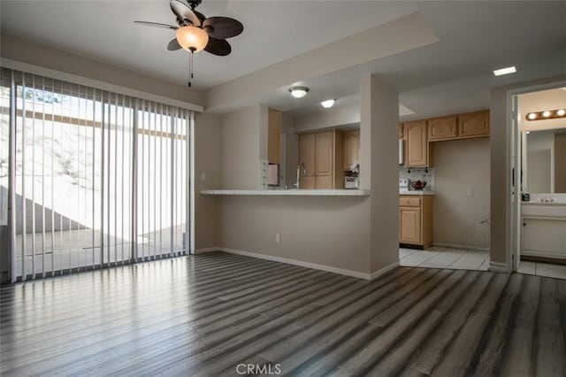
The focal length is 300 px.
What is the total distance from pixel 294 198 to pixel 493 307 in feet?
8.19

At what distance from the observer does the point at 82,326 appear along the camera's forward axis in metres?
2.21

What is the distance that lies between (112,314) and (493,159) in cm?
456

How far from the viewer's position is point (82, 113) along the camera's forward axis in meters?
3.71

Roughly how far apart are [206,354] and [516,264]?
13.3 feet

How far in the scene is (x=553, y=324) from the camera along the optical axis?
2277mm

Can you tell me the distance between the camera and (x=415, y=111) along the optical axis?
5.18 meters

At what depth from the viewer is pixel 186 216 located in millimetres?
4848

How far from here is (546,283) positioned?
3330 mm

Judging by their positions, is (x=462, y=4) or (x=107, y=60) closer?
(x=462, y=4)

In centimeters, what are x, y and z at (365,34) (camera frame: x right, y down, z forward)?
(85, -160, 310)

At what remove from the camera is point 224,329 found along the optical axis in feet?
7.03

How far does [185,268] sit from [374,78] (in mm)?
3348

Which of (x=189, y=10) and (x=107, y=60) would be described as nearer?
(x=189, y=10)

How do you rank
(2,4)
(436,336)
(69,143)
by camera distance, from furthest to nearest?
1. (69,143)
2. (2,4)
3. (436,336)

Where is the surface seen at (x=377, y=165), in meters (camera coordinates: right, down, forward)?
(1.13, -0.27, 3.59)

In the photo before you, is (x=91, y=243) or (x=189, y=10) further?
(x=91, y=243)

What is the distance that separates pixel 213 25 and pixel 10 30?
7.79 ft

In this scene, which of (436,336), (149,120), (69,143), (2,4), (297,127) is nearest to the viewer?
(436,336)

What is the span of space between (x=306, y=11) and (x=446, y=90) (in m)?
2.38

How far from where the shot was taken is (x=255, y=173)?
4.74 meters

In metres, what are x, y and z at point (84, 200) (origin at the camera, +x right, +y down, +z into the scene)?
(-2.45, 0.15, 3.71)

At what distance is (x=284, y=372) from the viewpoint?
1.65 metres
